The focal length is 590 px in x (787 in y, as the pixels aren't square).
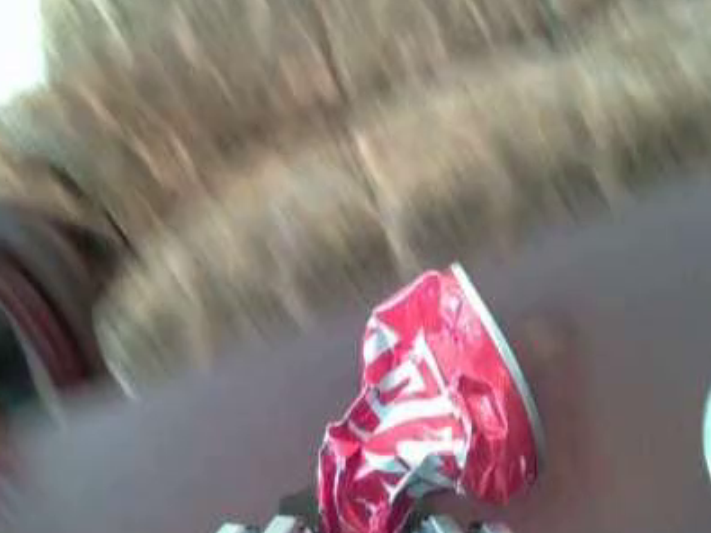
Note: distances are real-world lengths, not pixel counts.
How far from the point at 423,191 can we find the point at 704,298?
0.580 metres

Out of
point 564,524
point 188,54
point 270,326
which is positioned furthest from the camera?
point 188,54

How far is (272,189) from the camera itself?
47.50 inches

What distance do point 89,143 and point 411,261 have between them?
65.0cm

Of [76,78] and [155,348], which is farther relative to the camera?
[76,78]

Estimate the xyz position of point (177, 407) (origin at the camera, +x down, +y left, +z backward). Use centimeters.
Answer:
(10.5, 17.7, -56.4)

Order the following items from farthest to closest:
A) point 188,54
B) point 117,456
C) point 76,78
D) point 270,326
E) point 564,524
point 188,54 > point 76,78 > point 270,326 > point 117,456 > point 564,524

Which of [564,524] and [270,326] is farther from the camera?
[270,326]

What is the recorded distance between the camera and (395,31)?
1.539 m

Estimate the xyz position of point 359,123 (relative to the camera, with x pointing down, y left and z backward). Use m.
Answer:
(-0.259, -0.005, -1.448)

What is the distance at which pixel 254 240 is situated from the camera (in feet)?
3.437

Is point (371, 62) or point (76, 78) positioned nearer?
point (76, 78)

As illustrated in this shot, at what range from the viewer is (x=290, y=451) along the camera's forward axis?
1.534ft

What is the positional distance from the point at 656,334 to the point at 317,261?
631 millimetres

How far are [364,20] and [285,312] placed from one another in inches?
29.68

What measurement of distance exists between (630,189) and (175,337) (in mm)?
808

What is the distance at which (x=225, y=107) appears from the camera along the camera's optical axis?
151.3 centimetres

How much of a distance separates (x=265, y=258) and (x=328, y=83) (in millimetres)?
632

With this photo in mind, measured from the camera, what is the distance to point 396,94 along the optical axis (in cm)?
152.3

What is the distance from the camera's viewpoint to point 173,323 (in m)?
1.015

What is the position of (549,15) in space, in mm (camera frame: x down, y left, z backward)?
(-477, -491, -1565)

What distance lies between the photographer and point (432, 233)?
102.4 centimetres

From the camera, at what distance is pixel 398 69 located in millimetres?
1548
